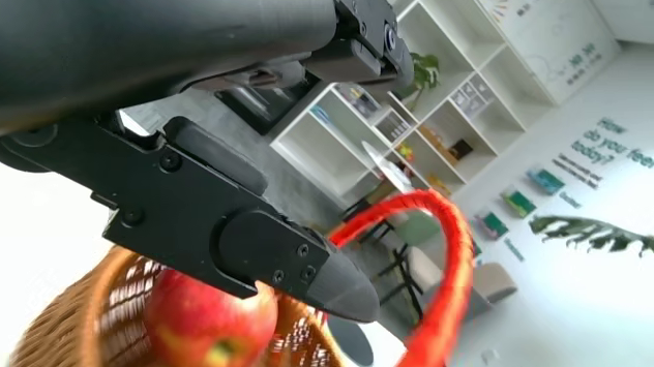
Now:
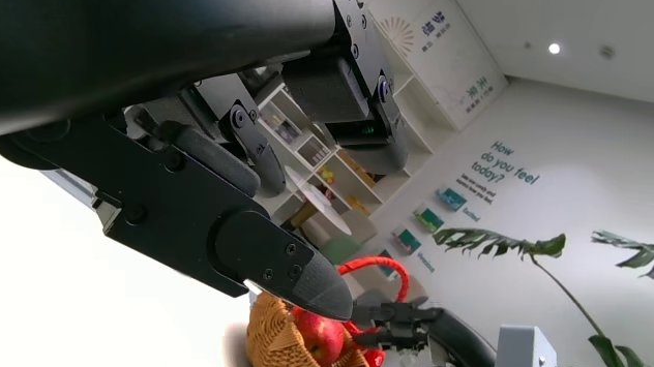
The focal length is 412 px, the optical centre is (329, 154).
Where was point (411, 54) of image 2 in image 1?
[504, 19]
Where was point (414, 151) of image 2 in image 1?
[502, 127]
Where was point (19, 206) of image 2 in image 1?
[27, 181]
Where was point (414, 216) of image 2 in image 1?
[501, 199]
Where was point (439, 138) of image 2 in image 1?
[533, 113]
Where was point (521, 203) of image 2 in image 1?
[634, 189]
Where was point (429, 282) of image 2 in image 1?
[518, 272]
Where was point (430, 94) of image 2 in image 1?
[525, 64]
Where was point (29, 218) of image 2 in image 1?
[39, 198]
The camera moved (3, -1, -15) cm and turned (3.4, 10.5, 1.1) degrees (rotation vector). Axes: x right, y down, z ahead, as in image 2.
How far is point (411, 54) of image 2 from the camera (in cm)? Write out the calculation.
In image 1: (504, 19)
Lens distortion: small
With the camera's turn undone = (504, 19) rotated by (-3.4, -10.5, -1.1) degrees = (416, 50)
Parallax in x = 416 - 411 = 5 px, too small to triangulate
Depth by eye: about 377.3 cm
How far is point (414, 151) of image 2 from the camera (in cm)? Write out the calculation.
In image 1: (502, 127)
Lens distortion: small
With the camera's turn undone = (502, 127) rotated by (-3.4, -10.5, -1.1) degrees = (418, 150)
Parallax in x = 418 - 414 = 4 px, too small to triangulate
Depth by eye: about 421.8 cm
